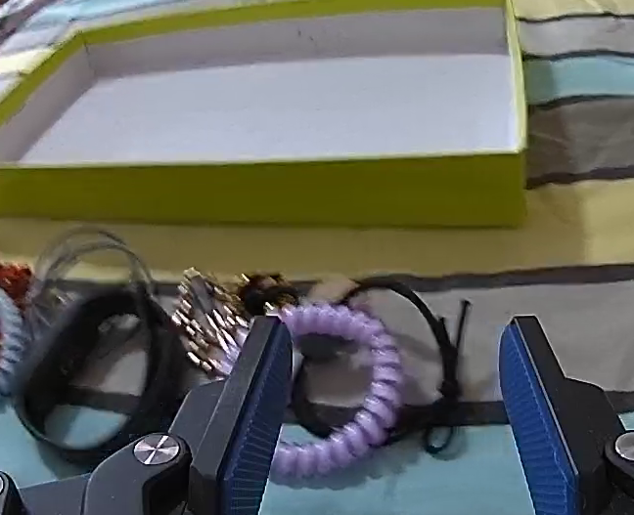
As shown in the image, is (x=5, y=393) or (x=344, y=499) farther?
(x=5, y=393)

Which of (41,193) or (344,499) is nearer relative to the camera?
(344,499)

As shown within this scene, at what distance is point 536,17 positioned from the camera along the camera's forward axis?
0.32m

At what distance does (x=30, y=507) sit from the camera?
0.251 feet

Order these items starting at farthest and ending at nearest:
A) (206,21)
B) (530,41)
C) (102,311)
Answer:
(206,21), (530,41), (102,311)

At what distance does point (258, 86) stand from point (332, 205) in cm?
12.8

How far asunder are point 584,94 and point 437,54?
87 millimetres

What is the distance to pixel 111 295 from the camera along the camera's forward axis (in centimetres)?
20.3

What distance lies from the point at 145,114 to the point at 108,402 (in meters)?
0.18

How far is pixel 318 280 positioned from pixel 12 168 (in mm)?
152

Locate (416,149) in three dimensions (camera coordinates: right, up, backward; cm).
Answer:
(4.2, 4.6, -25.3)

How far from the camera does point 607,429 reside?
0.08m

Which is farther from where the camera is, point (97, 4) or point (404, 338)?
point (97, 4)

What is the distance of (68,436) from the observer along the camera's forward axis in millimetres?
183

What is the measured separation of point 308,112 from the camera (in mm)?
289

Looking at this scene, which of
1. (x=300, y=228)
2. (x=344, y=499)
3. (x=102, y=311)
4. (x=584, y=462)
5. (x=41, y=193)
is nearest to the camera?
(x=584, y=462)

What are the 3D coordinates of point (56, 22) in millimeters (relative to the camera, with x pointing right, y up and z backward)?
(-248, 207, -491)

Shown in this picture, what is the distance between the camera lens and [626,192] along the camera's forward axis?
0.689 feet

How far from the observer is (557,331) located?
17.7 cm

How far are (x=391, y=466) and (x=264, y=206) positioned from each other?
0.367 feet

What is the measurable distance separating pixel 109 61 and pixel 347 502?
1.074 feet

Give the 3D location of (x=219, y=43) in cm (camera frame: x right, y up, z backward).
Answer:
(-6.1, 12.8, -34.7)

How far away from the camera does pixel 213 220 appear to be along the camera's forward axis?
241 millimetres
